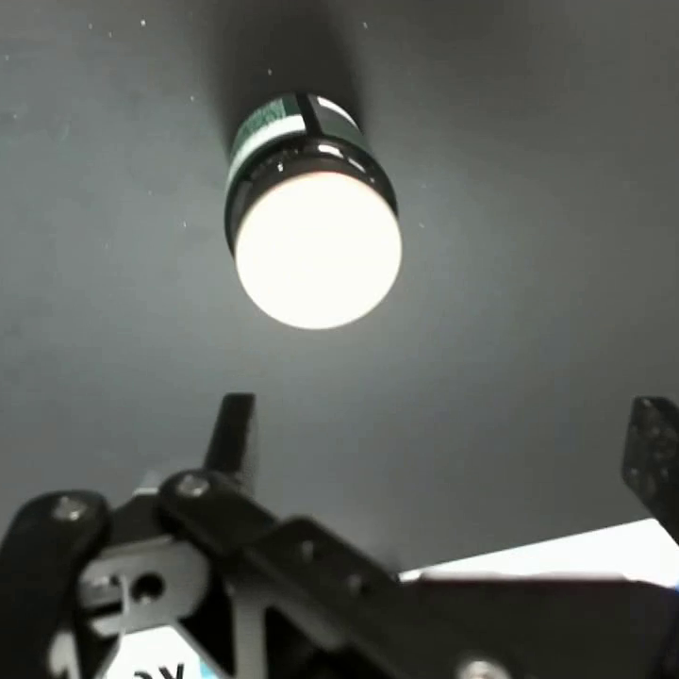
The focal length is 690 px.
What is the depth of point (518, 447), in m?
0.432
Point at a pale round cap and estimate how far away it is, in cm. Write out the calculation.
Position in the image: (319, 234)
Endpoints: (235, 250), (401, 250)
Size in pixels = 401 − 235 = 166 px
Physical size ≈ 5.5 cm
Distance from the camera = focal length × physical size / size in pixels = 690 × 5.5 / 166 = 22.9 cm
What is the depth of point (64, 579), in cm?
9.1
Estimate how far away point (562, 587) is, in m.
0.095
